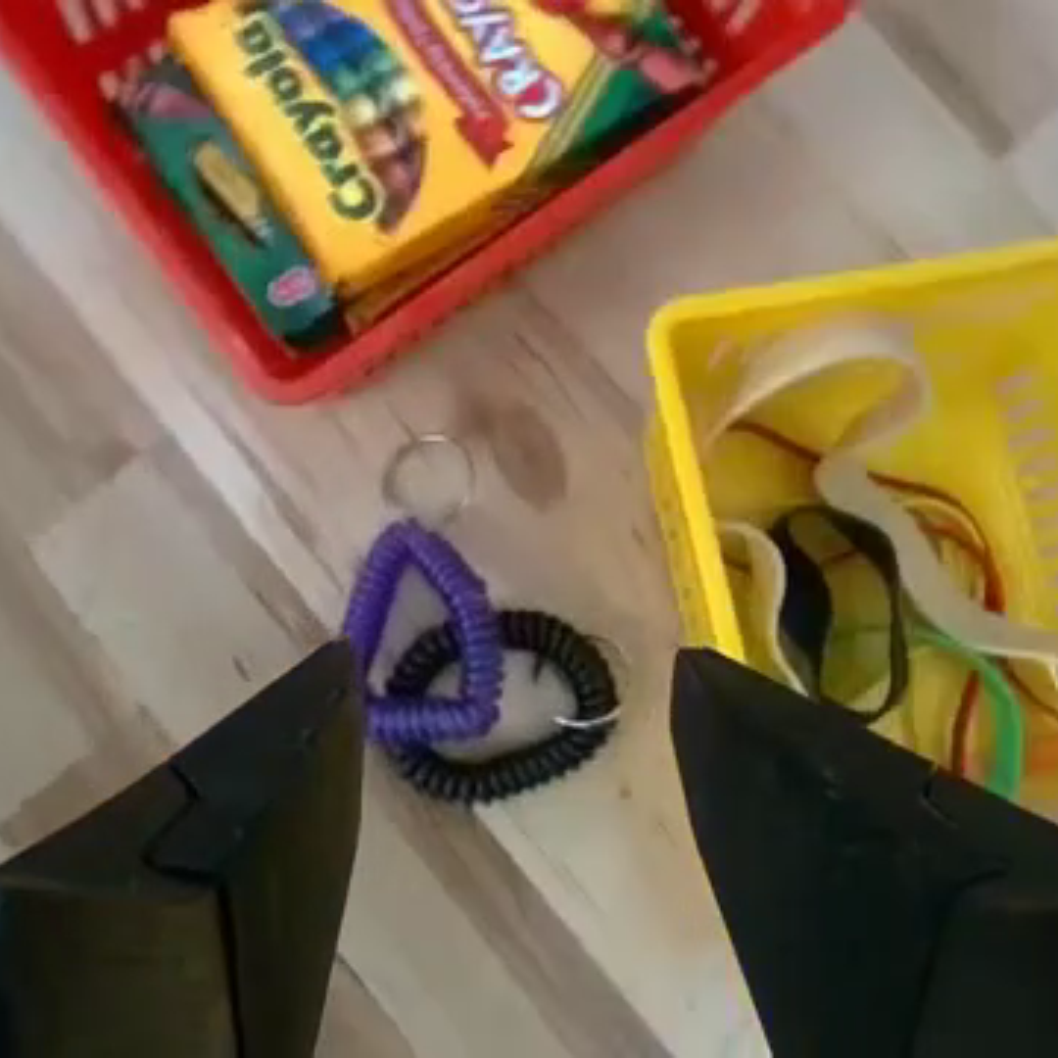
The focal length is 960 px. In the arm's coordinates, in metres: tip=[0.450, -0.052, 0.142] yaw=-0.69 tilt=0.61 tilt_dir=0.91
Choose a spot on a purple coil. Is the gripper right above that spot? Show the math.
Purple coil: pixel (407, 721)
Where the gripper would land: (507, 745)
Gap right in the image ≈ -0.022 m
Gap up in the image ≈ 0.004 m
Image right, in the arm's axes = (cos(yaw), sin(yaw)) = (cos(-0.69), sin(-0.69)) = (0.771, -0.637)
Image up, in the arm's axes = (-sin(yaw), cos(yaw)) = (0.637, 0.771)
Move = gap right × image right + gap up × image up = -0.022 × (0.771, -0.637) + 0.004 × (0.637, 0.771) = (-0.014, 0.017) m
Target = tip + move = (0.450, -0.052) + (-0.014, 0.017) = (0.436, -0.035) m
Distance to move = √((-0.014)² + 0.017²) = 0.022 m
Lined up (within 0.02 m)? 0.022 ≥ 0.02, so no
